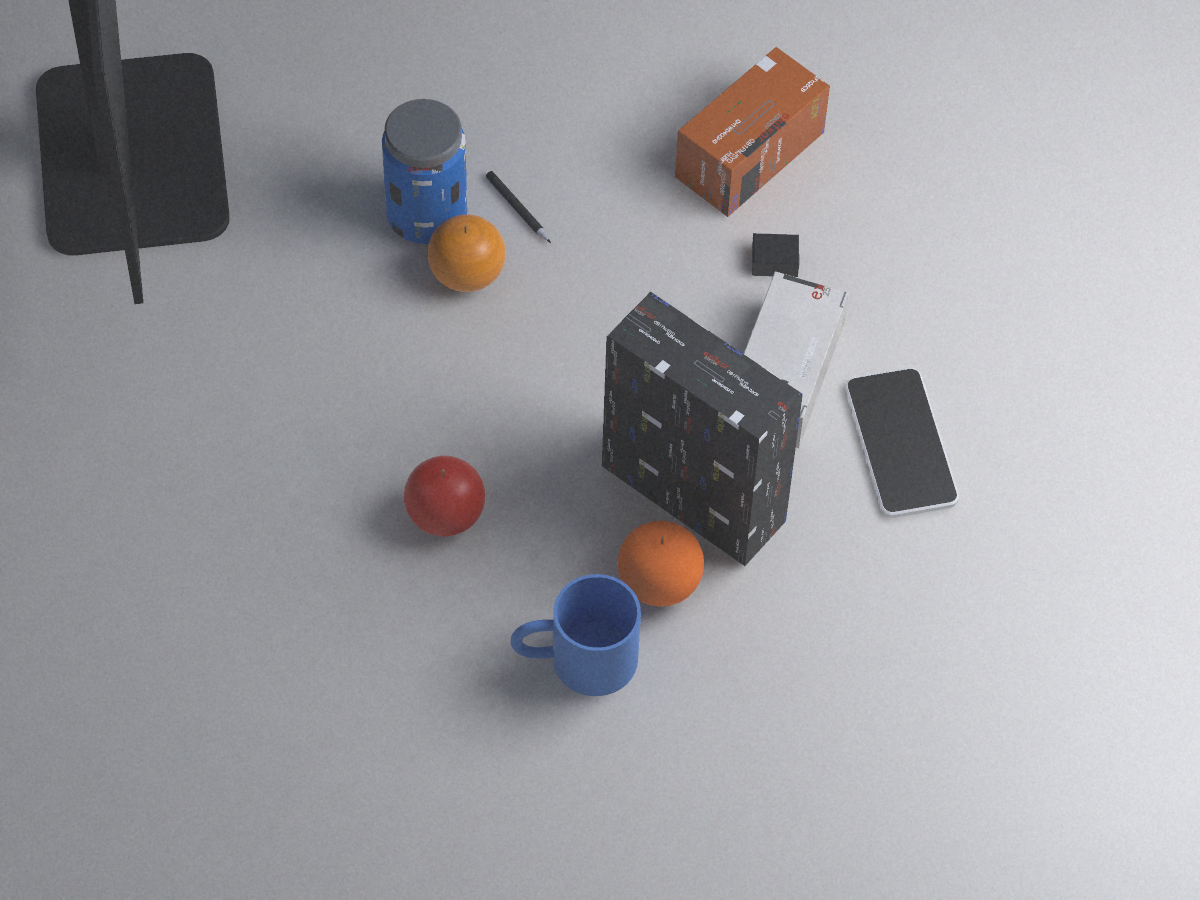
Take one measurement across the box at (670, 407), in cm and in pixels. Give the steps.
Real size ≈ 20.1 cm
Opposite edges: (605, 362), (789, 491)
Size in the image = √((789 - 605)² + (491 - 362)²) = 225 px
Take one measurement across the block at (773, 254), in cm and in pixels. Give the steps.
Real size ≈ 4.3 cm
Opposite edges: (752, 254), (798, 255)
Size in the image = √((798 - 752)² + (255 - 254)²) = 46 px
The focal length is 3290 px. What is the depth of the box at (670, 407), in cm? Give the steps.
Distance from the camera = focal length × real size / size in the image = 3290 × 20.1 / 225 = 293.9 cm
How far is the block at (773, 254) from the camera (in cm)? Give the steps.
Distance from the camera = focal length × real size / size in the image = 3290 × 4.3 / 46 = 307.5 cm
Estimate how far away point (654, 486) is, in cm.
289.7
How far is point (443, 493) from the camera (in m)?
2.848
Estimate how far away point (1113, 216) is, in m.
3.096
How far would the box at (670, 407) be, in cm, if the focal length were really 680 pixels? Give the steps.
Distance from the camera = focal length × real size / size in the image = 680 × 20.1 / 225 = 60.7 cm
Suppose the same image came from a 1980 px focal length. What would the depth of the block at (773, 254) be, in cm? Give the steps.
Distance from the camera = focal length × real size / size in the image = 1980 × 4.3 / 46 = 185.1 cm
